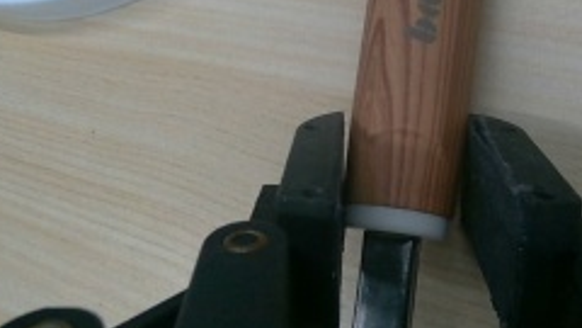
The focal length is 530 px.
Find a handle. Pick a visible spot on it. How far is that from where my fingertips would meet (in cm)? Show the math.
Where the fingertips would meet: pixel (402, 154), depth: about 11.2 cm
Handle: pixel (413, 88), depth: about 8.4 cm
Ahead = object depth - fingertip depth = 8.4 - 11.2 = -2.8 cm
Right of the fingertips: about 0.0 cm
Down from the fingertips: about -1.2 cm
Distance = sqrt(ahead^2 + right^2 + down^2) = sqrt((-2.8)^2 + 0.0^2 + (-1.2)^2) = 3.0 cm
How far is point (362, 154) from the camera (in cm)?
8.5
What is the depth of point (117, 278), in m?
0.14
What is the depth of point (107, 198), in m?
0.15
